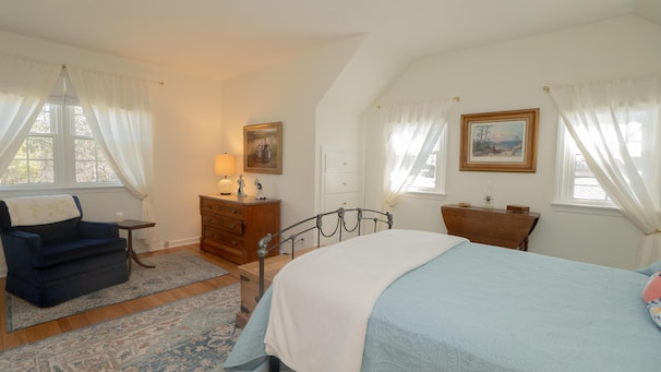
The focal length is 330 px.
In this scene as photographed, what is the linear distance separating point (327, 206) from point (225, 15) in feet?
8.11

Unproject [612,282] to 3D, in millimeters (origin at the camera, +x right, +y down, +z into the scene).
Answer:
(1499, 511, 1776)

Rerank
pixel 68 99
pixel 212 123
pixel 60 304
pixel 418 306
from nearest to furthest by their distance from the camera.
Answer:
pixel 418 306 < pixel 60 304 < pixel 68 99 < pixel 212 123

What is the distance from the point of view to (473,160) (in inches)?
156

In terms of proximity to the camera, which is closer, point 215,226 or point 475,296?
point 475,296

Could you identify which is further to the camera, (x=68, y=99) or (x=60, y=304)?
(x=68, y=99)

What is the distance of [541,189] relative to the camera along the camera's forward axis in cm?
355

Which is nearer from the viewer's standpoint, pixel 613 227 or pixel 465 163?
pixel 613 227

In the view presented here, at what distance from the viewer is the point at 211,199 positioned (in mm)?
4679

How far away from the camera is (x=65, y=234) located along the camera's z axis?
3.50 m

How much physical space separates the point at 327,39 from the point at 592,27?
2614 millimetres

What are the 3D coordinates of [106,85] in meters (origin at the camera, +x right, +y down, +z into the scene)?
(-2.89, -1.29, 4.19)

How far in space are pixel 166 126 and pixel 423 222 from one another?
395 centimetres

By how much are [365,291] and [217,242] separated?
354 cm

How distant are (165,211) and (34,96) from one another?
204 cm

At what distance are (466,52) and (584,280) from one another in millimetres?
3045

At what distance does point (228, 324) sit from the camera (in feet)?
8.72

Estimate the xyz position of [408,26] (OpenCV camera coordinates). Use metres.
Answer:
(0.78, -1.61, 3.35)

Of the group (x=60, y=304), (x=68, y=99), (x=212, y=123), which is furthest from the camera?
(x=212, y=123)

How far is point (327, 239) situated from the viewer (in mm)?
4451

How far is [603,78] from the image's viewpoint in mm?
3204

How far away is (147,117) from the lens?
4566 millimetres

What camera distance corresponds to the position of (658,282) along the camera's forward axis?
4.65 ft
